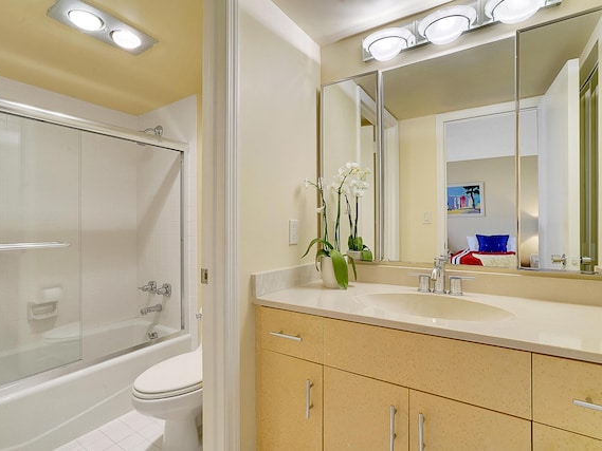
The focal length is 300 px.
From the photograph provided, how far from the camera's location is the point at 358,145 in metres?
1.59

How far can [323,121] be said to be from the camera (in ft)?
5.47

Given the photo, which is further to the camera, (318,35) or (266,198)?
(318,35)

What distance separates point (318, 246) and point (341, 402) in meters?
0.79

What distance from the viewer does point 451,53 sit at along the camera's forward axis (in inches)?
53.9

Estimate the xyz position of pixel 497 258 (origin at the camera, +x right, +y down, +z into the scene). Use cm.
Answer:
(85, 14, 130)

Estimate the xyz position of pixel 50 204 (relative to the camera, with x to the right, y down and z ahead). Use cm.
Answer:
(-183, -15, 213)

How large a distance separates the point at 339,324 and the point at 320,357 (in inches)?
5.9

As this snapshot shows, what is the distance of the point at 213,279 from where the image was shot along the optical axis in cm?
113

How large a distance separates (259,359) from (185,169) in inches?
63.4

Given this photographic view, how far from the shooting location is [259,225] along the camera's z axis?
1.25 m

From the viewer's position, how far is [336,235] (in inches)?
62.7

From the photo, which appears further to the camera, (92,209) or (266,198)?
(92,209)

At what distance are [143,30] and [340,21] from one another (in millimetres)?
995

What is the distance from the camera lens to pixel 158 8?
1.34 metres

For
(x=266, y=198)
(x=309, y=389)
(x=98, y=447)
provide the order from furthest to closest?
1. (x=98, y=447)
2. (x=266, y=198)
3. (x=309, y=389)

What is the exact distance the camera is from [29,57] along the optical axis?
5.55ft

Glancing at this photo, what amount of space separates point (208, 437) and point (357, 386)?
0.64 meters

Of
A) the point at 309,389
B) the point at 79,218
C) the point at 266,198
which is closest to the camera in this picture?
the point at 309,389

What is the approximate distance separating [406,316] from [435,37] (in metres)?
1.26

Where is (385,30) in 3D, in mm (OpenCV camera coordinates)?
(416, -963, 1464)

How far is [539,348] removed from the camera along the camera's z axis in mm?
733

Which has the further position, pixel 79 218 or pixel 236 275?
pixel 79 218
